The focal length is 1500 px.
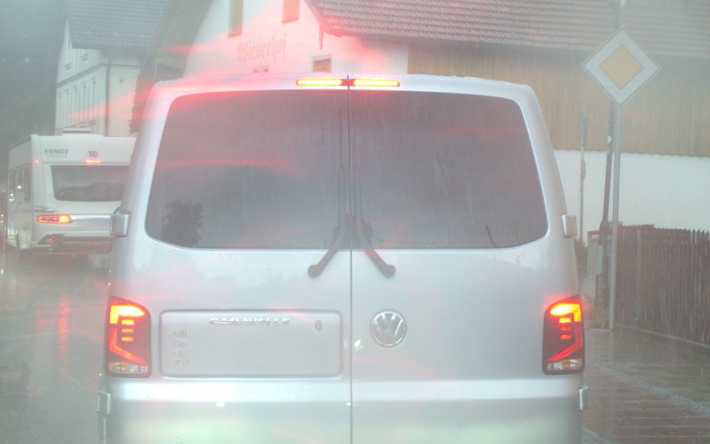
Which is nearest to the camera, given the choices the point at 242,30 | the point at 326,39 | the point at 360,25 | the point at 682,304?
the point at 682,304

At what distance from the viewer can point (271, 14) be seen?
124 ft

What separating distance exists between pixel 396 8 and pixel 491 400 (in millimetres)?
27746

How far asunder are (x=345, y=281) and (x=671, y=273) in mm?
9590

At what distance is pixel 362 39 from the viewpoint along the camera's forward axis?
107ft

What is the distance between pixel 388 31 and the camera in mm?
31542

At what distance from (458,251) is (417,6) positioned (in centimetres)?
2786

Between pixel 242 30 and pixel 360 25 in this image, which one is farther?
pixel 242 30

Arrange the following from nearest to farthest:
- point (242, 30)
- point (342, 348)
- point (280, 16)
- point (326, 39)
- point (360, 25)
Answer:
point (342, 348) < point (360, 25) < point (326, 39) < point (280, 16) < point (242, 30)

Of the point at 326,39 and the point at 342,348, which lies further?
the point at 326,39

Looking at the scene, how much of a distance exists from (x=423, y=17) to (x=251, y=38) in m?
7.82

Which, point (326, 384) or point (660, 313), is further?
point (660, 313)

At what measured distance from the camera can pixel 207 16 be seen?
136ft

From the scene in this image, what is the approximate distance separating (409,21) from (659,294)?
1812cm

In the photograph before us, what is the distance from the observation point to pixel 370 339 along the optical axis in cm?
524

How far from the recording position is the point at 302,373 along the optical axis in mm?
5253

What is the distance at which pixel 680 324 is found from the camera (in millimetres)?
14374

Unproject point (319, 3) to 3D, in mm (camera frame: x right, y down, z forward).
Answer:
(-841, -5088, 35035)

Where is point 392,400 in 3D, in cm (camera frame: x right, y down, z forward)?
(13, 63, 527)

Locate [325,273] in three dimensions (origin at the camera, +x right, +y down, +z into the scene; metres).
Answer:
(-0.10, 0.18, 5.25)

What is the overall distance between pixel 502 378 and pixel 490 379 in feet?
0.16

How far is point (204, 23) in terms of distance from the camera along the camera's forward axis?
4193 centimetres

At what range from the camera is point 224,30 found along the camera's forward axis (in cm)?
4098
